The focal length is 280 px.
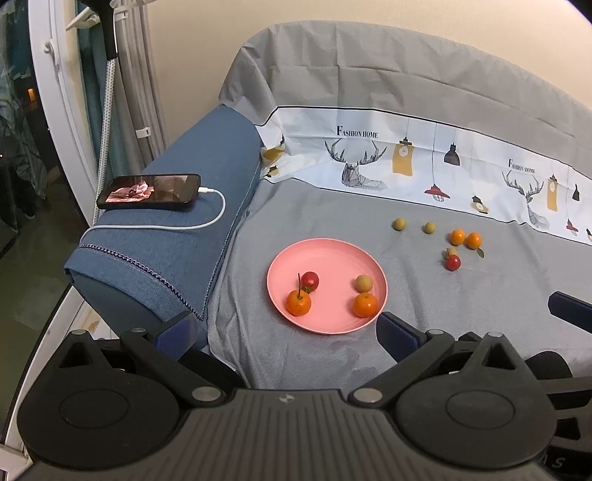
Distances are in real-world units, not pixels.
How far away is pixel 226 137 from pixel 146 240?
0.360m

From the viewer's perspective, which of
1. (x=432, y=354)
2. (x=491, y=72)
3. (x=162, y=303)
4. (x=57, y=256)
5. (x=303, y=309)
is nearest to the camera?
(x=432, y=354)

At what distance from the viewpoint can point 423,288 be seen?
1.506ft

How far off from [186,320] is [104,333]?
98.2 centimetres

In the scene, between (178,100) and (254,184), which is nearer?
(254,184)

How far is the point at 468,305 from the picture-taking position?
1.390 feet

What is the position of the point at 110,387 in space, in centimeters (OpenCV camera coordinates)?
(-4.7, 3.6, 5.4)

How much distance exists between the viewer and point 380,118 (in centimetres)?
69.8

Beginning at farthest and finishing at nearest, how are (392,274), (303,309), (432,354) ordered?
(392,274), (303,309), (432,354)

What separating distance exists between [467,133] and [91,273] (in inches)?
38.41

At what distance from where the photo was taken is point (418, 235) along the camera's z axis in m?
0.567

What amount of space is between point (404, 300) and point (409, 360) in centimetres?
40.6

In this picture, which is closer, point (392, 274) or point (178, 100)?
point (392, 274)

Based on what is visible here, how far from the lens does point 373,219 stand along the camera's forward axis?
0.609m

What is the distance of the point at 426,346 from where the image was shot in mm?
84

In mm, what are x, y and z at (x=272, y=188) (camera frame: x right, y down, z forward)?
(-41, -148, 675)

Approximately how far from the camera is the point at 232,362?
1.184 ft

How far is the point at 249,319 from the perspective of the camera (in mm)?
412

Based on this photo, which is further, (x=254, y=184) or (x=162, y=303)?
(x=254, y=184)

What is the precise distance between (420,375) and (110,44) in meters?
0.883

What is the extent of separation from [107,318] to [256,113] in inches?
24.70

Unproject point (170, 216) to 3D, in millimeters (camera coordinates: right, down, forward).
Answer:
(-166, -43, 359)

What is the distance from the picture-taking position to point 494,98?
1.967 ft
